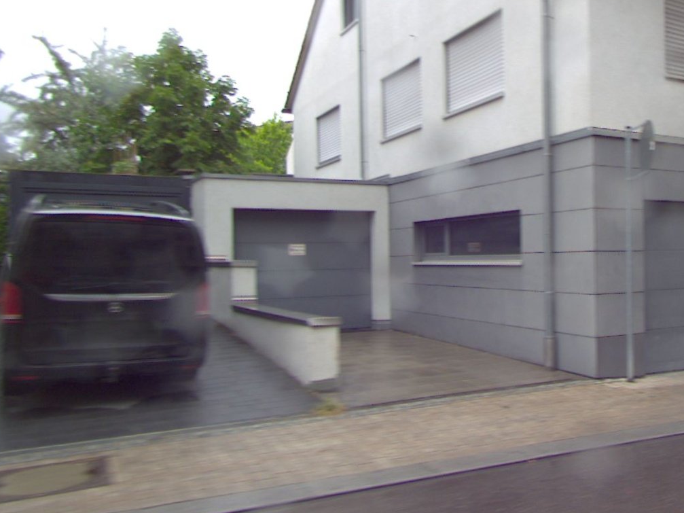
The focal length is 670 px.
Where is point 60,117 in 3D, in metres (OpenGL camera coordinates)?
(-7.21, 3.48, -19.10)

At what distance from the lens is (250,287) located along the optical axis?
35.2 feet

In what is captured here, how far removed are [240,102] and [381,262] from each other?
8.67 meters

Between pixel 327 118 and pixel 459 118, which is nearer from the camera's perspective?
pixel 459 118

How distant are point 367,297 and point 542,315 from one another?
18.1 ft

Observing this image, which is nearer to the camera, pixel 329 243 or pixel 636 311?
pixel 636 311

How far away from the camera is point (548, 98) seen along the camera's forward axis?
8.42 m

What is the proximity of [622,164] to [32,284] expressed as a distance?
20.8 feet

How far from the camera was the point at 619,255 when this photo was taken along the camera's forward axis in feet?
25.7

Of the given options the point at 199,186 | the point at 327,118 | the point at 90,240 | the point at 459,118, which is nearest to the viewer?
the point at 90,240

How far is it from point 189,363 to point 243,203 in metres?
5.55

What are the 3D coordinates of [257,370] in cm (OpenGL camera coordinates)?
(-101, -137, -864)

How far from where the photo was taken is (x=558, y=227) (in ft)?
26.9

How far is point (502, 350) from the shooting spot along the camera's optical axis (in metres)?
9.46

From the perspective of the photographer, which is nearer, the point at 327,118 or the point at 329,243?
the point at 329,243

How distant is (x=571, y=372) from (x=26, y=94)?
16451mm

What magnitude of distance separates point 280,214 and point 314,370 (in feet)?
18.9

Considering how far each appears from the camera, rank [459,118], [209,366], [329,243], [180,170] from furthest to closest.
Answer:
1. [180,170]
2. [329,243]
3. [459,118]
4. [209,366]

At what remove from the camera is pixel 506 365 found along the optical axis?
8.99m

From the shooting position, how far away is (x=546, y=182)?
8351 mm

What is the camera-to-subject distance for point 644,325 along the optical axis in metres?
8.10

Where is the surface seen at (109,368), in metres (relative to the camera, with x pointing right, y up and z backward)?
(-2.17, -1.02, -6.87)

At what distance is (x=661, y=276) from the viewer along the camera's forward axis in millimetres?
8282
